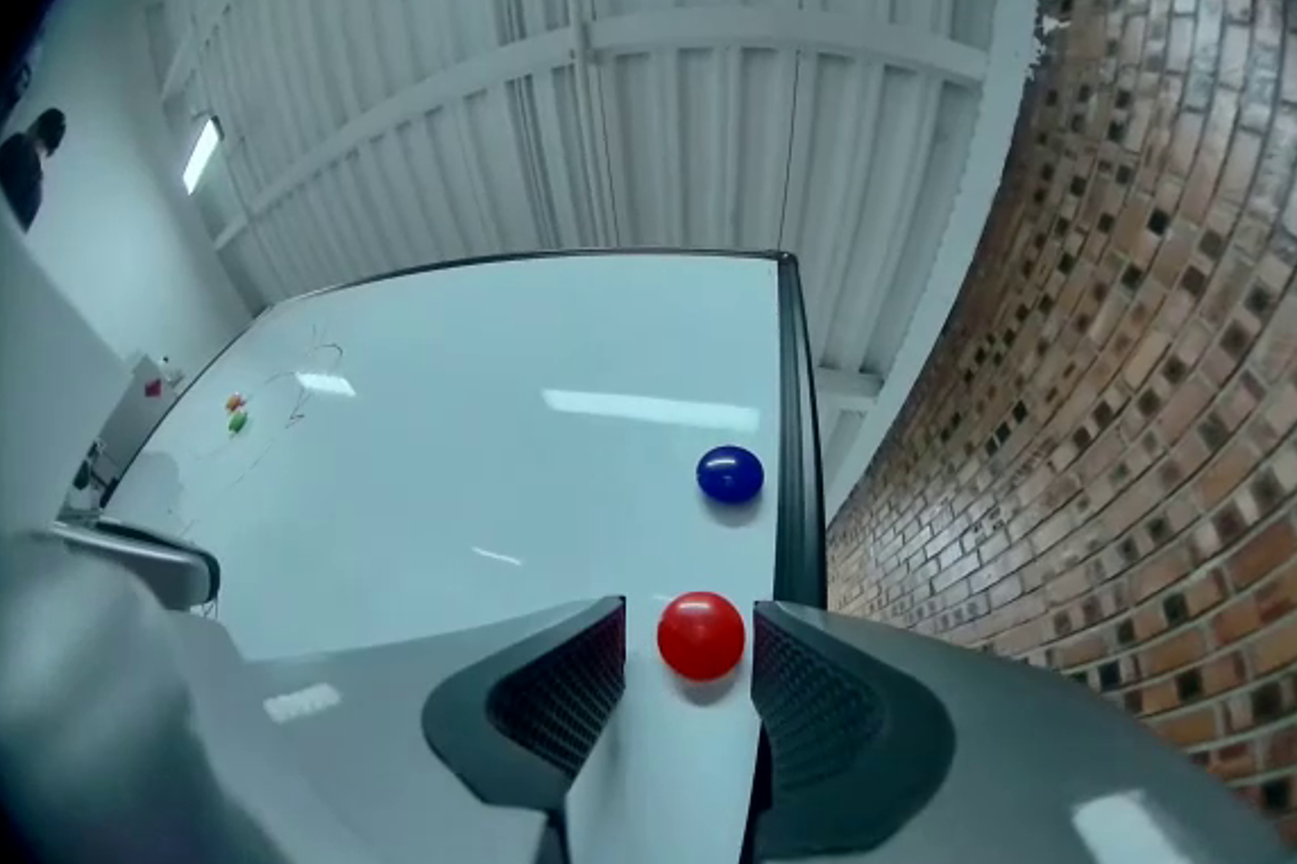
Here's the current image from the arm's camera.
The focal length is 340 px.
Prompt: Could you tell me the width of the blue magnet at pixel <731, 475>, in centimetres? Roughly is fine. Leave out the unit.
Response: 3

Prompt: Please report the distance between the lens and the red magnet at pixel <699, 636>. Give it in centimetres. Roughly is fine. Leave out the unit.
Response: 10

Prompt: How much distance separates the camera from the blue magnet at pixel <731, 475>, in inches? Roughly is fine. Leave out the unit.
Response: 6

